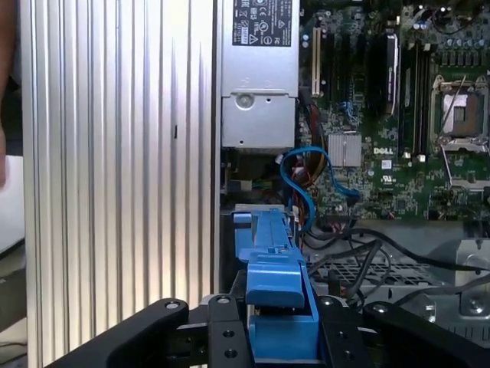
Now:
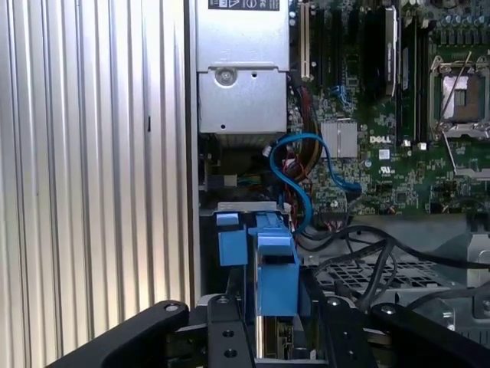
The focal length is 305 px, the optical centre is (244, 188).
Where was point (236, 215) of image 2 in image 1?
[250, 215]
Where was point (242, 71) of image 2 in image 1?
[258, 96]
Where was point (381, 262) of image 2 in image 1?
[369, 257]
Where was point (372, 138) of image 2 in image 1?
[376, 149]
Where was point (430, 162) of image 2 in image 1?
[430, 172]
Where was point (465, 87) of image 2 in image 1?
[464, 104]
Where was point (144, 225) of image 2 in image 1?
[169, 220]
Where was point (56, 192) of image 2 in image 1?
[94, 190]
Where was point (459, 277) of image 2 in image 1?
[449, 278]
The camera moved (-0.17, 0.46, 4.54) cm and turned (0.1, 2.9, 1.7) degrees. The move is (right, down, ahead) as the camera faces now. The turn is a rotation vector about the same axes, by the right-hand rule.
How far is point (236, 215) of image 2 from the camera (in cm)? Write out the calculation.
Match in image 1: (250, 215)
Lens distortion: small
Without the rotation = (250, 215) rotated by (-0.1, -2.9, -1.7) degrees = (235, 216)
Disparity in x = 235 − 236 = -1 px, too small to triangulate
Estimated depth ≈ 22.3 cm
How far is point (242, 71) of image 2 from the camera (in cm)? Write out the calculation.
Match in image 1: (258, 96)
Lens distortion: small
Without the rotation = (258, 96) rotated by (-0.1, -2.9, -1.7) degrees = (240, 97)
Disparity in y = 97 − 71 = 26 px
Pixels from centre = 97 − 188 = -91 px
Depth = (focal length × move down − pixels from centre × move ahead) ÷ disparity = (305 × 0.46 − (-91) × 4.54) ÷ 26 = (140.3 − (-413.14)) ÷ 26 = 553.44 ÷ 26 = 21.3 cm
